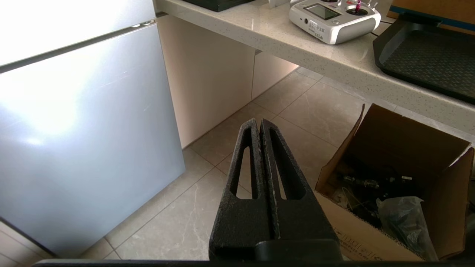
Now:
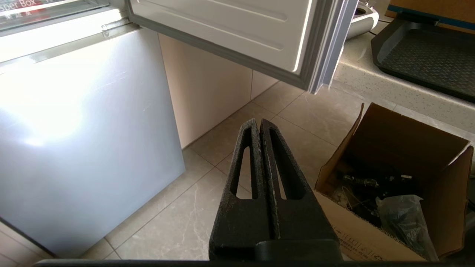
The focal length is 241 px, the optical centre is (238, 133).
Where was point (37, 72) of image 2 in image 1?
[37, 71]
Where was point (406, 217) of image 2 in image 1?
[407, 218]
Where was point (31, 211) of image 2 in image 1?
[31, 210]
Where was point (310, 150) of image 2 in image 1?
[310, 150]
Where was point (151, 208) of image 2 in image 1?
[151, 208]
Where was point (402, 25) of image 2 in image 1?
[404, 26]
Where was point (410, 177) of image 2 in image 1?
[411, 178]
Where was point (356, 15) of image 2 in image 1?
[358, 15]
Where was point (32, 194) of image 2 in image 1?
[32, 193]
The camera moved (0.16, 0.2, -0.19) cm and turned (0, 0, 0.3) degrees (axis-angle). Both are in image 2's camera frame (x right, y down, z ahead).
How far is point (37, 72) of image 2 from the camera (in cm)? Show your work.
In image 1: (37, 71)
Lens distortion: small
Without the rotation = (37, 71) rotated by (0, 0, -0.3) degrees = (37, 72)
Disparity in x = 37 − 37 = 0 px, too small to triangulate
Estimated depth ≈ 57.7 cm
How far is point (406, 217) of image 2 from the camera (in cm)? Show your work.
In image 1: (407, 218)
Lens distortion: small
Without the rotation = (407, 218) rotated by (0, 0, -0.3) degrees = (407, 217)
Disparity in x = 407 − 406 = 1 px, too small to triangulate
Estimated depth ≈ 90.3 cm
